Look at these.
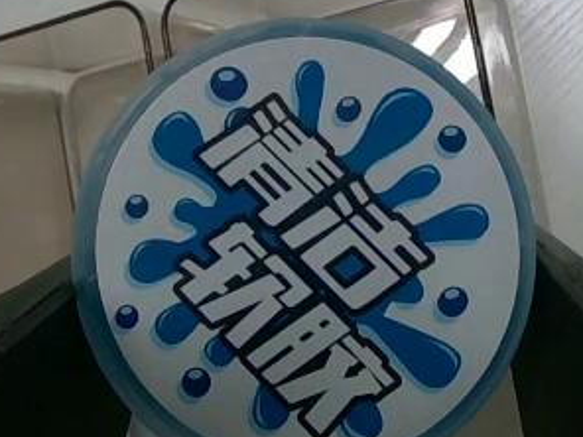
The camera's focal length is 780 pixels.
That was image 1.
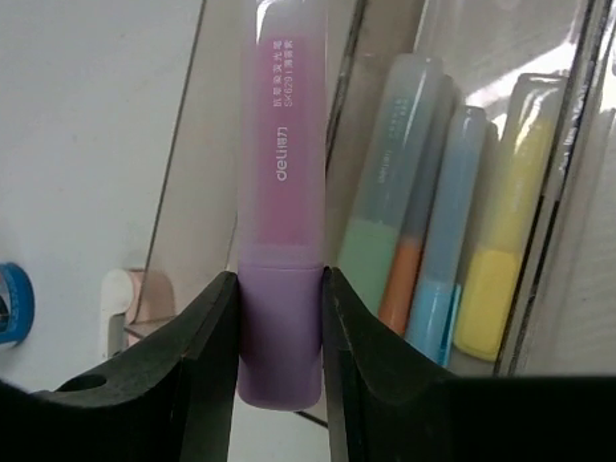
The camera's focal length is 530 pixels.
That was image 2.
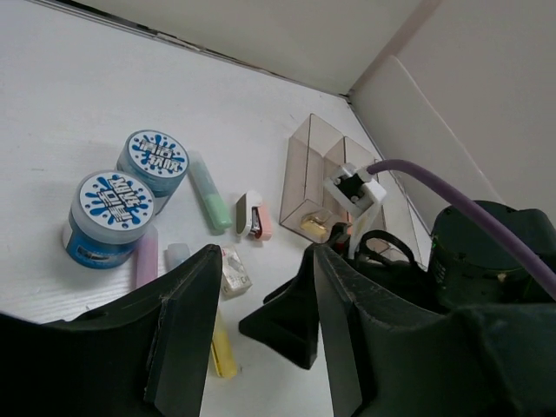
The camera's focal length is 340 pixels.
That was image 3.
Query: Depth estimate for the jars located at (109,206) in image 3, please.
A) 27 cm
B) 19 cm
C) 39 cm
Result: A
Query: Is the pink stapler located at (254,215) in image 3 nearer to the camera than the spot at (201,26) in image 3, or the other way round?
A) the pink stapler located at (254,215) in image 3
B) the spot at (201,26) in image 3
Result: A
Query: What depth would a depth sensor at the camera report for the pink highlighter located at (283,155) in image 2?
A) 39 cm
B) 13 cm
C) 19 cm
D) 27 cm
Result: B
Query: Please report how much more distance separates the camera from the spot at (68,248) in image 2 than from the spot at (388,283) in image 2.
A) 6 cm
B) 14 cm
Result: B
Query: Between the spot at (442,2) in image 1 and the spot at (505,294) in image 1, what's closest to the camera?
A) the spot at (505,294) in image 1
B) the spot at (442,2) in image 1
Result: A
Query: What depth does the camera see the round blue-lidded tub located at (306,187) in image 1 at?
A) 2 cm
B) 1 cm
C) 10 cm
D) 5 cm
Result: C
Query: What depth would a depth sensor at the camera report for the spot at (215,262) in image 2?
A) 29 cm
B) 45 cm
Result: A
